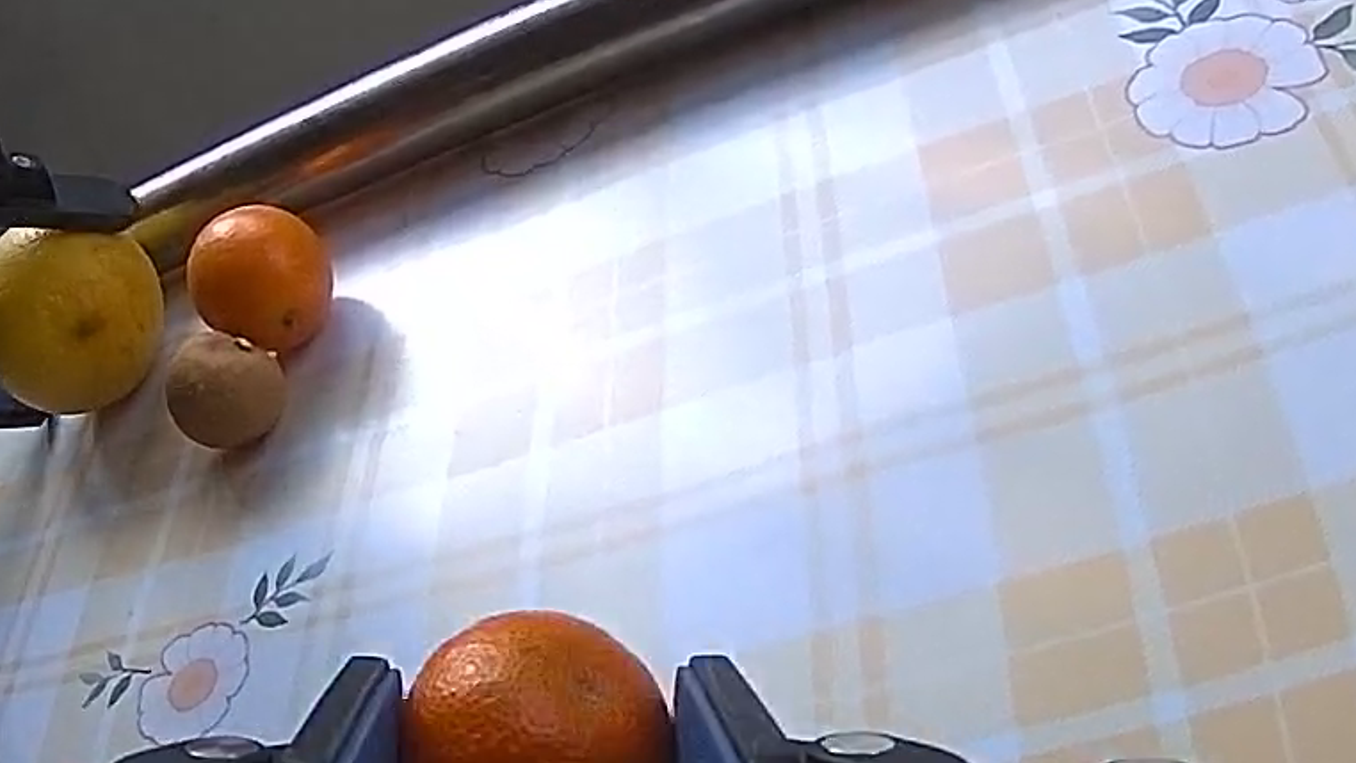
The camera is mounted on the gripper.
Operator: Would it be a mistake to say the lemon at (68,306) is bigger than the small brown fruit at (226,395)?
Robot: No.
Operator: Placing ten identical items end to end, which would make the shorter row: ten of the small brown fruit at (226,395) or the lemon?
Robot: The small brown fruit.
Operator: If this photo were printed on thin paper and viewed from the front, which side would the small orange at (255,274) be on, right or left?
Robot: Left.
